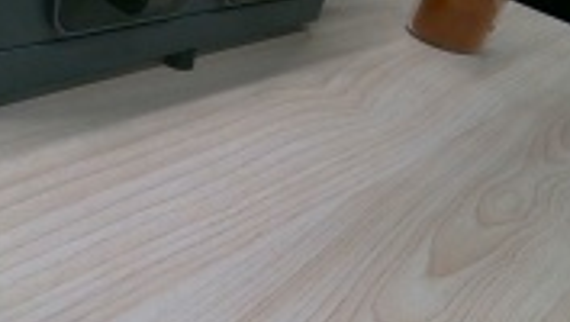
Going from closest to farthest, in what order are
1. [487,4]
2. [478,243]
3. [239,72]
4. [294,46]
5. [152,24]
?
[478,243], [152,24], [239,72], [294,46], [487,4]

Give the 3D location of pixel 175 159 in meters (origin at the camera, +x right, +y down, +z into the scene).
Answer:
(-0.049, -0.001, 0.312)

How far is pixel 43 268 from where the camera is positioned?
227 mm

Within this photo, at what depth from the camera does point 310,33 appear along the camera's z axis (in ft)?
1.655

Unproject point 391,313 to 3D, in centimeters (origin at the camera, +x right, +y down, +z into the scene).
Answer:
(3.8, 5.6, 25.9)

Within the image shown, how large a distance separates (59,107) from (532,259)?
0.224 metres

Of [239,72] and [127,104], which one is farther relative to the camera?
[239,72]

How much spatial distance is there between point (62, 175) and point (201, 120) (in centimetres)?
9.1

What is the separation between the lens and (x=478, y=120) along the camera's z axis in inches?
17.46

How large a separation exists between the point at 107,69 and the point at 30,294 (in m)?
0.167

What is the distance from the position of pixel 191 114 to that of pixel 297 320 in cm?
14.7

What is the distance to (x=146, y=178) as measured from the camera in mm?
292

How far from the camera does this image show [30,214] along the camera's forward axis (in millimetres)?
251

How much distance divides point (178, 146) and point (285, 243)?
76 mm

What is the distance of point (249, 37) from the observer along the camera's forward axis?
1.468 feet

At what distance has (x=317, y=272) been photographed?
0.879ft

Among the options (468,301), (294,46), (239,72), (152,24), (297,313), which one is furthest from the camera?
(294,46)

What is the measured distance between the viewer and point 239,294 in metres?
0.244

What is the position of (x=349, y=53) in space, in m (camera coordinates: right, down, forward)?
(0.040, -0.070, 0.489)

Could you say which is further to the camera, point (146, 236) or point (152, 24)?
point (152, 24)

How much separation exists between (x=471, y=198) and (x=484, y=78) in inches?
6.92

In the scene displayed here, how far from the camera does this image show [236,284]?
24.8 centimetres
